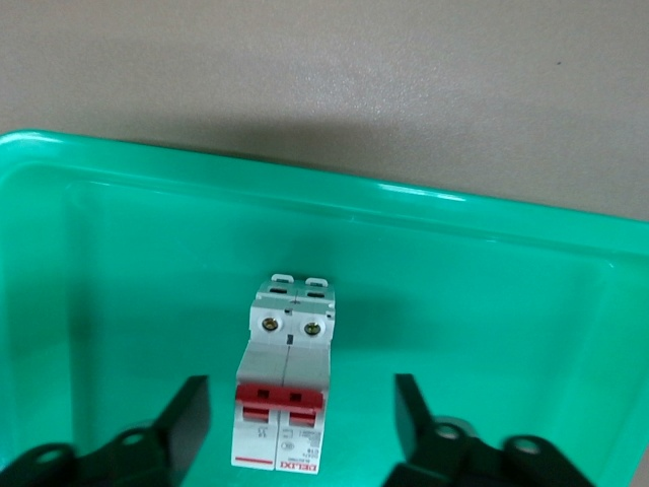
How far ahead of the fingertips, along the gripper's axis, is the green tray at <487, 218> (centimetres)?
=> around 1.3 centimetres
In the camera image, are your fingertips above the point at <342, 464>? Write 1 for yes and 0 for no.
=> 1
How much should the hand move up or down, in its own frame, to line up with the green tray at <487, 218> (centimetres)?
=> up by 7.0 centimetres
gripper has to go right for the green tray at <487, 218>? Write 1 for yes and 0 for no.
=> 1
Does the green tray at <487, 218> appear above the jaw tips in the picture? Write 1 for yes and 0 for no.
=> 1
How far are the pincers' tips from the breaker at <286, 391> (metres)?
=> around 0.020 metres
